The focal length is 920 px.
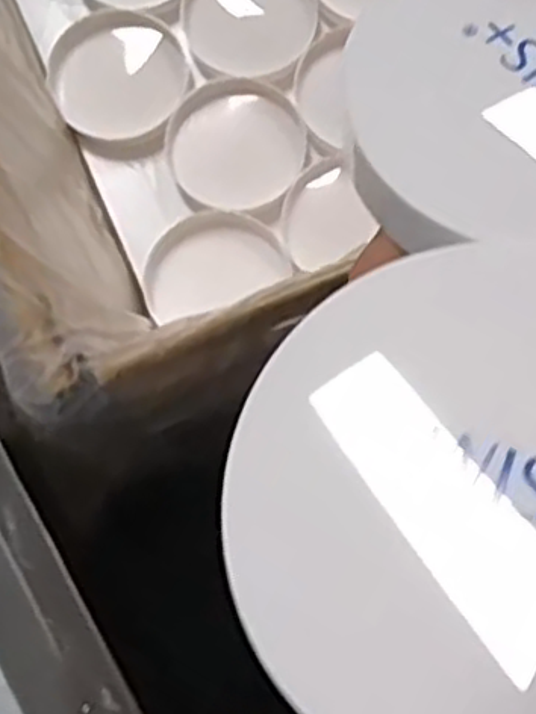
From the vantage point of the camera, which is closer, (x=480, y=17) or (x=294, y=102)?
(x=480, y=17)

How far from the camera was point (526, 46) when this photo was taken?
0.165 m

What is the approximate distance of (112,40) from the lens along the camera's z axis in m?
0.528

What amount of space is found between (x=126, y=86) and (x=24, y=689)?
1.098 feet

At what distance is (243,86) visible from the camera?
1.672 feet

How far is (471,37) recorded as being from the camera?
168 mm

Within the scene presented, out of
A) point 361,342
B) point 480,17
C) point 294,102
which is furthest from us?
point 294,102

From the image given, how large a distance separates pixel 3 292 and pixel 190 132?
0.235 m

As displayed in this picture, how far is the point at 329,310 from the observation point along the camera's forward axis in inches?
5.82

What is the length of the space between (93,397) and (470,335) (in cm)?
18.4

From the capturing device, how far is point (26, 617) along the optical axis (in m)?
0.319

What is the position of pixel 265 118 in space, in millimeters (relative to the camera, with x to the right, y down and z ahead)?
(-2, -135, 510)

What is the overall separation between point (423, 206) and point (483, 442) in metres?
0.043

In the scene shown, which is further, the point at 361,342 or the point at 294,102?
the point at 294,102

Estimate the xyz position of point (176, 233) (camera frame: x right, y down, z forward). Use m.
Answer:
(-0.049, -0.068, 0.503)

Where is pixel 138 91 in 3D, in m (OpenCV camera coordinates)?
(-0.076, -0.155, 0.528)

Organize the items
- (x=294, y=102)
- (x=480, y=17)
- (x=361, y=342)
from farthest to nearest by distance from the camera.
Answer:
(x=294, y=102), (x=480, y=17), (x=361, y=342)

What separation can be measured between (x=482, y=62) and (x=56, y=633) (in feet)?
0.767

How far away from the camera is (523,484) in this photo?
13.0cm

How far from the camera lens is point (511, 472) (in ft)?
0.429

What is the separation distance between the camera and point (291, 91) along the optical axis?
0.509 meters

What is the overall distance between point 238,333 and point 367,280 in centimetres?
15.4
